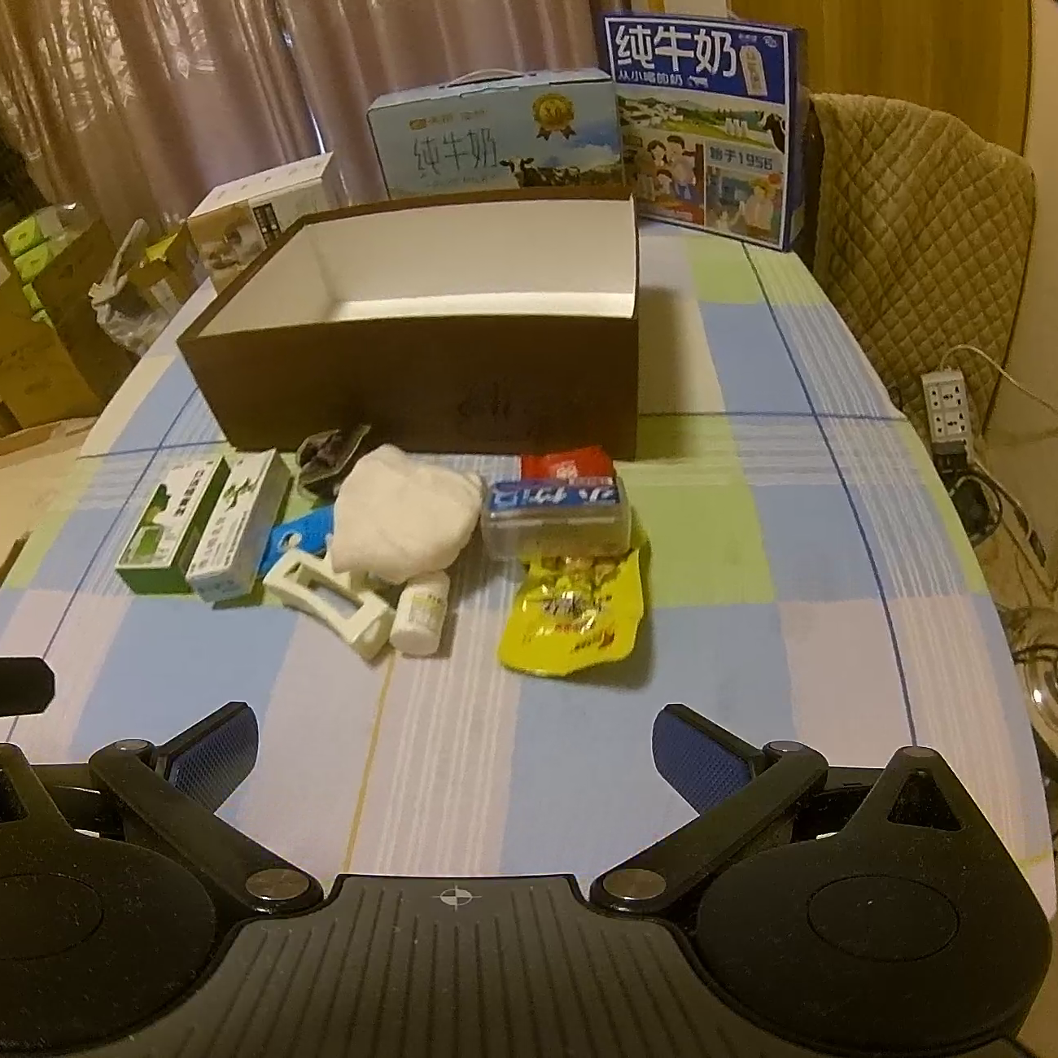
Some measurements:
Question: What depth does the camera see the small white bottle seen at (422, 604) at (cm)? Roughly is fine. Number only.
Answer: 34

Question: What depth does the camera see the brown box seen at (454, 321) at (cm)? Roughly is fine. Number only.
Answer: 36

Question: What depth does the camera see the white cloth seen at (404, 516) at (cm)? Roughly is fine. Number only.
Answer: 34

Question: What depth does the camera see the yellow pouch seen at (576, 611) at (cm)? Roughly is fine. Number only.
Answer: 33

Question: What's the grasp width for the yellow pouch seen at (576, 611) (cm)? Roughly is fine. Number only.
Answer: 8

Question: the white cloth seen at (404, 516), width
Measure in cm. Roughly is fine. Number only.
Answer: 8

